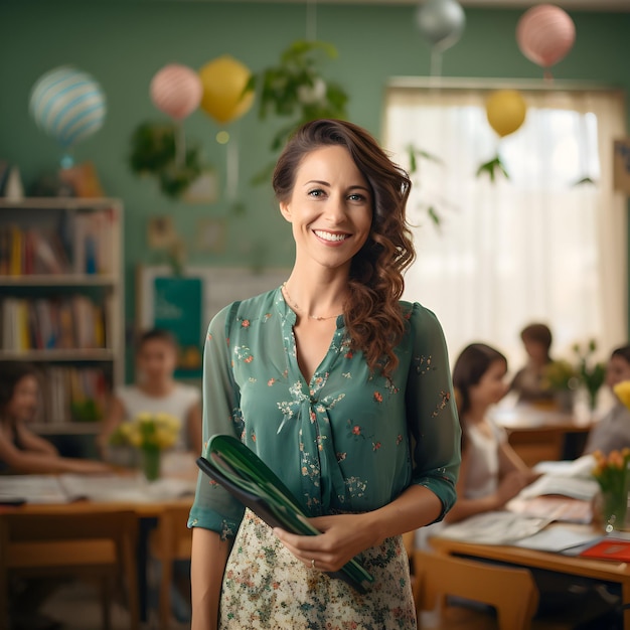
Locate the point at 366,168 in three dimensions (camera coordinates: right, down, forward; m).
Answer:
(0.08, -0.21, 1.38)

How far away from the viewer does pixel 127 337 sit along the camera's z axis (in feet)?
20.2

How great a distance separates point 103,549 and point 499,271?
3790 millimetres

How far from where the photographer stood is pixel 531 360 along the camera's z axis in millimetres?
5945

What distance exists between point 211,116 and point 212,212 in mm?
1069

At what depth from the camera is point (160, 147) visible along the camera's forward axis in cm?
607

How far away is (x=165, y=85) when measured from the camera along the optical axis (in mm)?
5016

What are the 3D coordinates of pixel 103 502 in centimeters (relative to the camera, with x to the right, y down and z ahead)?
(-78, 69, 349)

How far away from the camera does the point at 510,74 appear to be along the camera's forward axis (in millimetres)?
6605

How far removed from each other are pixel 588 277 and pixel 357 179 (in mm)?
5615

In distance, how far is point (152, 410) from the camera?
15.0 ft

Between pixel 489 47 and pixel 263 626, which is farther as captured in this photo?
pixel 489 47

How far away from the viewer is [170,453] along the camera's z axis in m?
4.27

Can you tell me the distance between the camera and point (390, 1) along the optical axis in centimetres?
639

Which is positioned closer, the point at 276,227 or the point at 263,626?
the point at 263,626

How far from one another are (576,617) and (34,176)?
4.45 meters

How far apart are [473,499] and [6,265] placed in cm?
351

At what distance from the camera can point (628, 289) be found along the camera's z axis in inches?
265

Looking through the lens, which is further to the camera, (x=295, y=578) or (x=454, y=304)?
(x=454, y=304)

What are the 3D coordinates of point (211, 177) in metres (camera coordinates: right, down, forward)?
(-0.68, -0.90, 6.23)

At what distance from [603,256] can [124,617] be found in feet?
13.6
